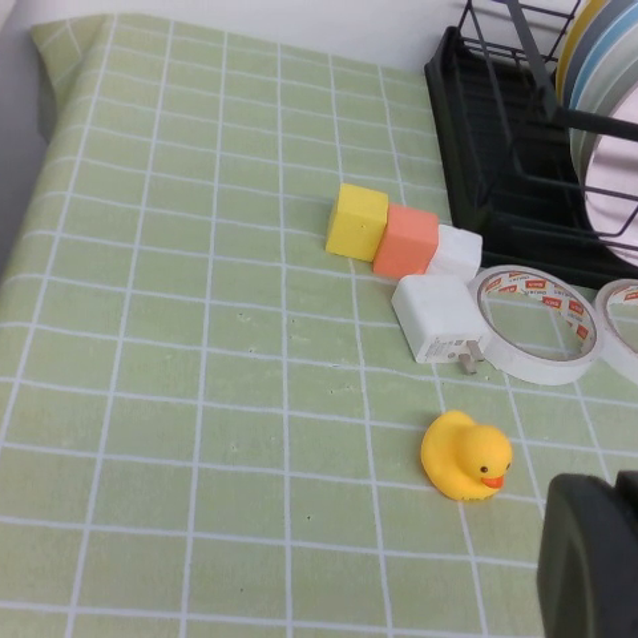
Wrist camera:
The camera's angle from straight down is 46 deg.
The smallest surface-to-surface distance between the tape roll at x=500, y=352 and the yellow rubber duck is 7.1 centimeters.
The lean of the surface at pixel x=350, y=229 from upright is 4 deg.
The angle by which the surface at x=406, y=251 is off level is 87 deg.
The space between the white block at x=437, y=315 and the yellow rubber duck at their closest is 5.2 centimeters.
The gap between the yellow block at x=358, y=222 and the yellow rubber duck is 14.0 centimeters.
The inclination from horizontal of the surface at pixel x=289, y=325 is 0 deg.
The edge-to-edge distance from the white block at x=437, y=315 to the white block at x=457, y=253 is 2.2 centimeters.
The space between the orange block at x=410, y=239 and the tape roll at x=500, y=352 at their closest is 3.0 centimeters.
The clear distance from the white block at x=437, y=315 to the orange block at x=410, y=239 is 2.1 centimeters.
